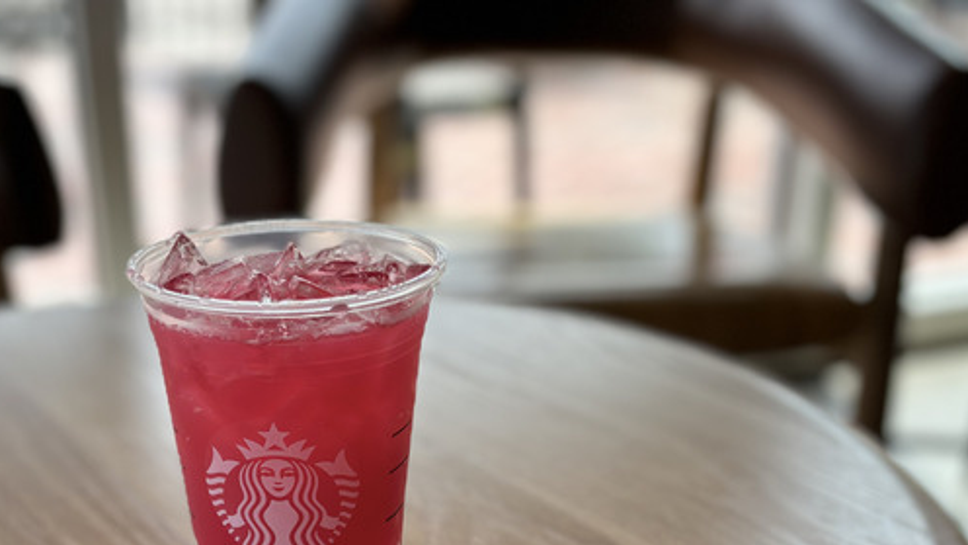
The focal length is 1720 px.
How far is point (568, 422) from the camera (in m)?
0.736
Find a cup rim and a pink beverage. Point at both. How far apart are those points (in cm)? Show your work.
Cup rim: at (289, 307), depth ≈ 50.8 cm
Pink beverage: at (293, 413), depth ≈ 52.8 cm
Offset in the image plane ≈ 3.1 cm
Depth offset = 52.8 - 50.8 = 2.0 cm
Straight-line distance = sqrt(offset in the image plane^2 + depth offset^2) = sqrt(3.1^2 + 2.0^2) = 3.7 cm
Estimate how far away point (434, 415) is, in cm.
74.6
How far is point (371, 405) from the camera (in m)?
0.538
